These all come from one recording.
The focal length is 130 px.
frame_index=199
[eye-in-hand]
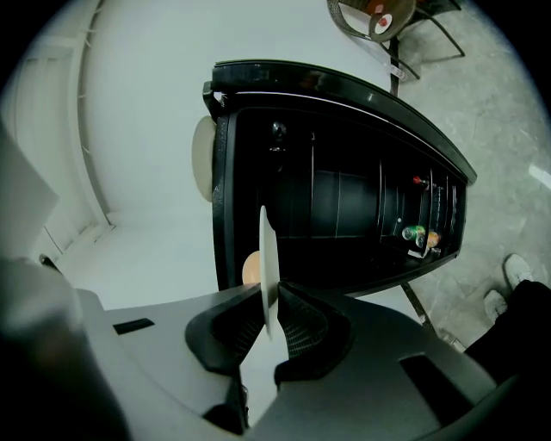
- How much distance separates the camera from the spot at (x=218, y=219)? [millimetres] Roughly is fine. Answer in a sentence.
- The distance from the camera to the spot at (x=218, y=219) is 194mm.
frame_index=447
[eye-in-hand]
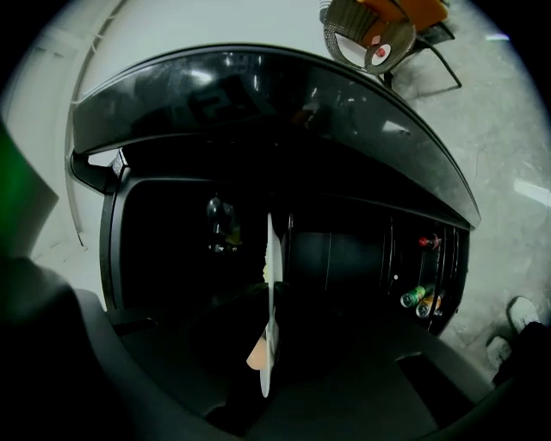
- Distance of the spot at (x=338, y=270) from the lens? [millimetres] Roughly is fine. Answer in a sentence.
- The spot at (x=338, y=270) lies at roughly 410mm from the camera.
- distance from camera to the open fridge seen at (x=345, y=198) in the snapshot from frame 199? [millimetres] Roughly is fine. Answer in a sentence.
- Relative to the camera, the open fridge seen at (x=345, y=198) in the snapshot from frame 199 sits at a depth of 507mm.
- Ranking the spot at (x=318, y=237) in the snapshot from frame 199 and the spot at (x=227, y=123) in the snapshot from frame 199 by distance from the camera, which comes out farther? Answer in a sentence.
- In terms of distance to the camera, between the spot at (x=318, y=237) in the snapshot from frame 199 and the spot at (x=227, y=123) in the snapshot from frame 199 the larger belongs to the spot at (x=318, y=237) in the snapshot from frame 199.
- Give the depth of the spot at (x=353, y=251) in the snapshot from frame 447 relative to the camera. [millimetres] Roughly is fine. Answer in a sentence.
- The picture puts the spot at (x=353, y=251) in the snapshot from frame 447 at a depth of 422mm.
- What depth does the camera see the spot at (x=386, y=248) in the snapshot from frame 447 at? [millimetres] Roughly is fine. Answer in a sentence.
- The spot at (x=386, y=248) in the snapshot from frame 447 sits 416mm from the camera.
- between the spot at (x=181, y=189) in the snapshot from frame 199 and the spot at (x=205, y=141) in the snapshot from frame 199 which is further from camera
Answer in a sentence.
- Comparing the spot at (x=205, y=141) in the snapshot from frame 199 and the spot at (x=181, y=189) in the snapshot from frame 199, the more distant object is the spot at (x=181, y=189) in the snapshot from frame 199.
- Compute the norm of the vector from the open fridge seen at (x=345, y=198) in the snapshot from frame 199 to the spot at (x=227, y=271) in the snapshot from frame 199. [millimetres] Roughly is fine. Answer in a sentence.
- The 3D distance between the open fridge seen at (x=345, y=198) in the snapshot from frame 199 and the spot at (x=227, y=271) in the snapshot from frame 199 comes to 514mm.
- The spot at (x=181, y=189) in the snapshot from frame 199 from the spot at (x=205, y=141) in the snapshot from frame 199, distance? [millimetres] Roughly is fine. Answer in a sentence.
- Taking depth into account, the spot at (x=181, y=189) in the snapshot from frame 199 and the spot at (x=205, y=141) in the snapshot from frame 199 are 791mm apart.
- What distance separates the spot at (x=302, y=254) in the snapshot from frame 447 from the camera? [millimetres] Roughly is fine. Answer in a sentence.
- The camera sees the spot at (x=302, y=254) in the snapshot from frame 447 at a depth of 396mm.
